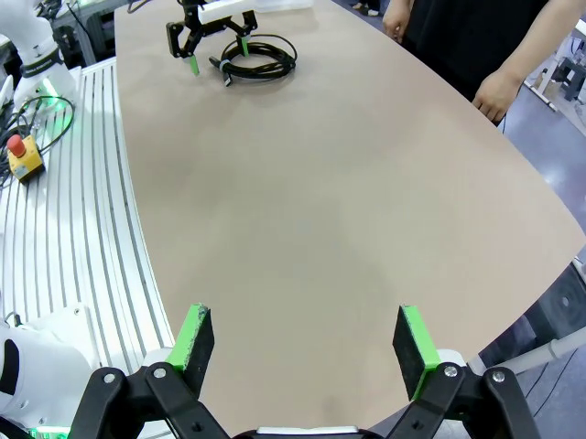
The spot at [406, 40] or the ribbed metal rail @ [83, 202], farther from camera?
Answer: the spot at [406, 40]
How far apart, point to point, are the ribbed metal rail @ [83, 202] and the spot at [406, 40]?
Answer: 91.6cm or so.
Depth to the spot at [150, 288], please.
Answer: The camera is 46.9cm from the spot at [150, 288].
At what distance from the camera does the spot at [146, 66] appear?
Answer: Its depth is about 55.3cm.
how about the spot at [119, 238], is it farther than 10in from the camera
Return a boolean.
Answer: True
